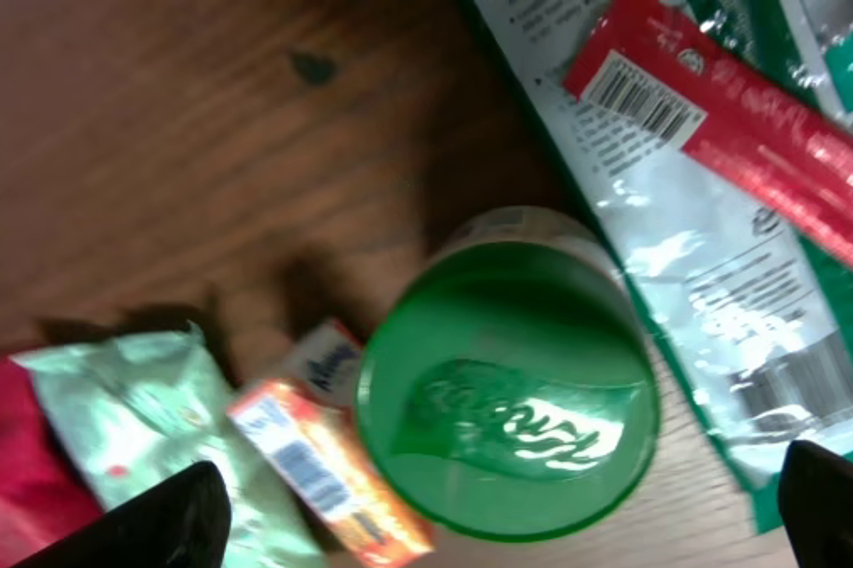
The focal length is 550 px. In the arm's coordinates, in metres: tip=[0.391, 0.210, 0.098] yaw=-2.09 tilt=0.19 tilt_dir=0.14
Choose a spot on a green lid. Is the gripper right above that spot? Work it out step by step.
Green lid: at (508, 410)
Where the gripper would land: (500, 442)
Gap right in the picture ≈ 0.001 m
Gap up in the picture ≈ 0.008 m
Picture right, in the arm's axes = (cos(yaw), sin(yaw)) = (cos(-2.09), sin(-2.09)) = (-0.496, -0.868)
Picture up, in the arm's axes = (-sin(yaw), cos(yaw)) = (0.868, -0.496)
Move = gap right * picture right + gap up * picture up = 0.001 * (-0.496, -0.868) + 0.008 * (0.868, -0.496) = (0.006, -0.005) m
New position = tip + move = (0.391, 0.210) + (0.006, -0.005) = (0.397, 0.205) m
Distance to move = sqrt(0.006^2 + (-0.005)^2) = 0.008 m
Lined up (within 0.02 m)? 0.008 < 0.02, so yes
